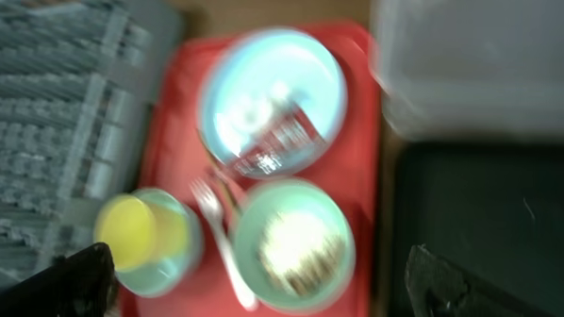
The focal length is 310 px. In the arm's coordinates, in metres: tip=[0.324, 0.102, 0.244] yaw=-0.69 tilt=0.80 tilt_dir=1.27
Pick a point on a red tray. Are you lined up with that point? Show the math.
Red tray: pixel (342, 174)
Going straight down, the gripper lands at: (344, 246)
Error right in the image ≈ 0.002 m
Error up in the image ≈ 0.075 m
Image right, in the arm's axes = (cos(yaw), sin(yaw)) = (cos(-0.69), sin(-0.69)) = (0.771, -0.637)
Image up, in the arm's axes = (-sin(yaw), cos(yaw)) = (0.637, 0.771)
Move = error right × image right + error up × image up = 0.002 × (0.771, -0.637) + 0.075 × (0.637, 0.771) = (0.049, 0.057) m
Goal = tip + move = (0.324, 0.102) + (0.049, 0.057) = (0.373, 0.159) m
Length of the move = √(0.049² + 0.057²) = 0.075 m
Lined up (within 0.02 m)? 0.075 ≥ 0.02, so no
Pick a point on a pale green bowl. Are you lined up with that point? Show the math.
Pale green bowl: pixel (288, 194)
Going straight down, the gripper lands at: (344, 246)
Error right in the image ≈ -0.053 m
Error up in the image ≈ 0.051 m
Image right, in the arm's axes = (cos(yaw), sin(yaw)) = (cos(-0.69), sin(-0.69)) = (0.771, -0.637)
Image up, in the arm's axes = (-sin(yaw), cos(yaw)) = (0.637, 0.771)
Move = error right × image right + error up × image up = -0.053 × (0.771, -0.637) + 0.051 × (0.637, 0.771) = (-0.008, 0.073) m
Goal = tip + move = (0.324, 0.102) + (-0.008, 0.073) = (0.316, 0.175) m
Length of the move = √((-0.008)² + 0.073²) = 0.073 m
Lined up (within 0.02 m)? 0.073 ≥ 0.02, so no
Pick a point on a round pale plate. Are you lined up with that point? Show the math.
Round pale plate: pixel (277, 57)
Going straight down, the gripper lands at: (344, 246)
Error right in the image ≈ -0.067 m
Error up in the image ≈ 0.231 m
Image right, in the arm's axes = (cos(yaw), sin(yaw)) = (cos(-0.69), sin(-0.69)) = (0.771, -0.637)
Image up, in the arm's axes = (-sin(yaw), cos(yaw)) = (0.637, 0.771)
Move = error right × image right + error up × image up = -0.067 × (0.771, -0.637) + 0.231 × (0.637, 0.771) = (0.095, 0.221) m
Goal = tip + move = (0.324, 0.102) + (0.095, 0.221) = (0.419, 0.323) m
Length of the move = √(0.095² + 0.221²) = 0.241 m
Lined up (within 0.02 m)? 0.241 ≥ 0.02, so no
